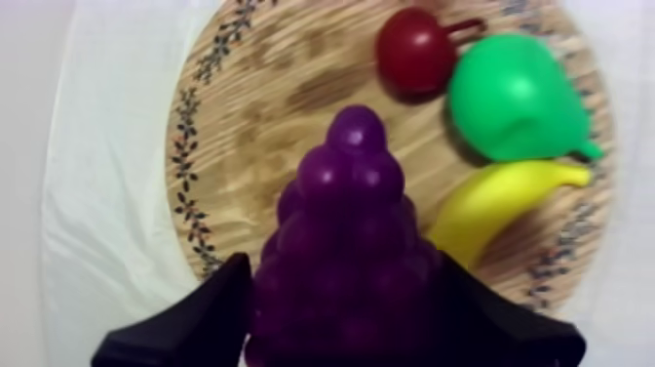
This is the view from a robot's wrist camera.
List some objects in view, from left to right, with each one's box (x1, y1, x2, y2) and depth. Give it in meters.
round wooden plate: [166, 0, 614, 313], 0.267 m
red toy cherry: [376, 7, 485, 96], 0.194 m
yellow toy banana: [428, 160, 592, 268], 0.193 m
green toy pear: [449, 34, 602, 162], 0.163 m

